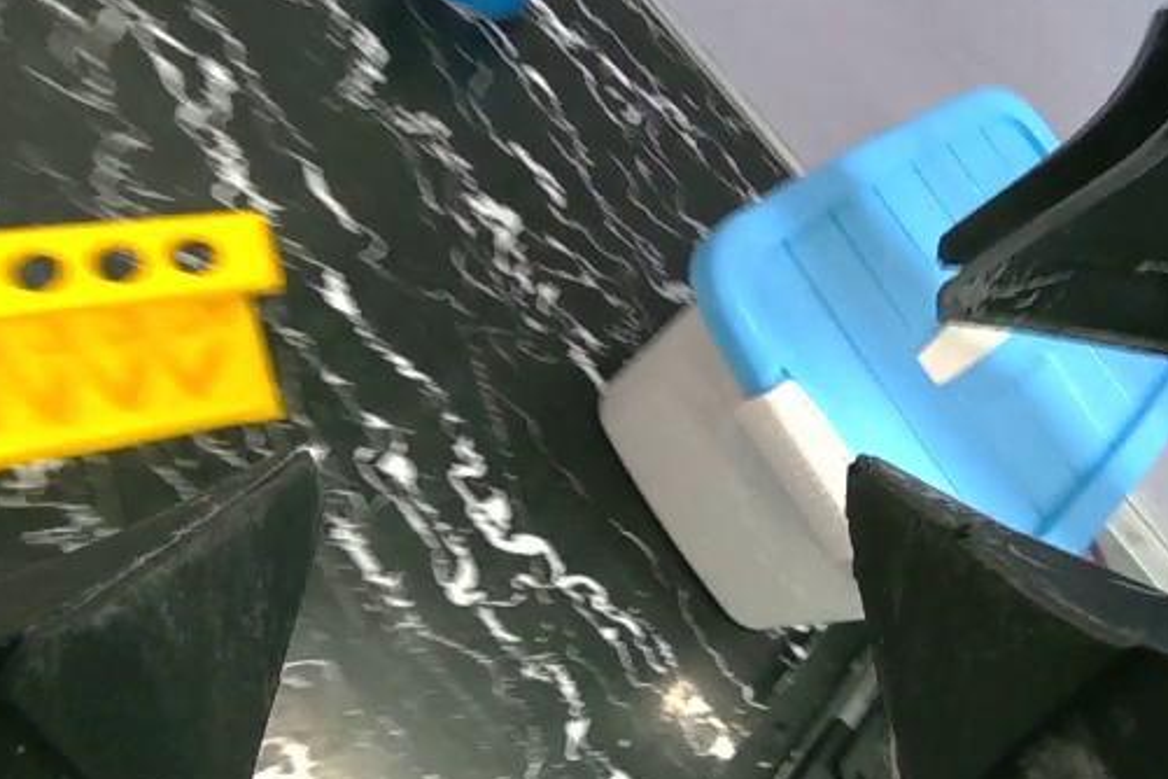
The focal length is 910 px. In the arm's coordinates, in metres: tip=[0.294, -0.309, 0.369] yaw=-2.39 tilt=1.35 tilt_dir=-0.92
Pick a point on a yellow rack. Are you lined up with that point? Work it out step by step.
Yellow rack: pixel (8, 346)
Going straight down, the gripper lands at: (262, 688)
Error right in the picture ≈ -0.145 m
Error up in the picture ≈ 0.145 m
Picture right, in the arm's axes = (cos(yaw), sin(yaw)) = (cos(-2.39), sin(-2.39)) = (-0.731, -0.683)
Picture up, in the arm's axes = (-sin(yaw), cos(yaw)) = (0.683, -0.731)
Move = error right × picture right + error up × picture up = -0.145 × (-0.731, -0.683) + 0.145 × (0.683, -0.731) = (0.205, -0.007) m
New position = tip + move = (0.294, -0.309) + (0.205, -0.007) = (0.499, -0.316) m
Length of the move = √(0.205² + (-0.007)²) = 0.205 m
Lined up (within 0.02 m)? 0.205 ≥ 0.02, so no
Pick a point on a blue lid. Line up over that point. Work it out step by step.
Blue lid: pixel (814, 285)
Going straight down, the gripper lands at: (262, 688)
Error right in the picture ≈ 0.209 m
Error up in the picture ≈ 0.184 m
Picture right, in the arm's axes = (cos(yaw), sin(yaw)) = (cos(-2.39), sin(-2.39)) = (-0.731, -0.683)
Picture up, in the arm's axes = (-sin(yaw), cos(yaw)) = (0.683, -0.731)
Move = error right × picture right + error up × picture up = 0.209 × (-0.731, -0.683) + 0.184 × (0.683, -0.731) = (-0.027, -0.277) m
New position = tip + move = (0.294, -0.309) + (-0.027, -0.277) = (0.267, -0.586) m
Length of the move = √((-0.027)² + (-0.277)²) = 0.278 m
Lined up already (within 0.02 m)? 0.278 ≥ 0.02, so no
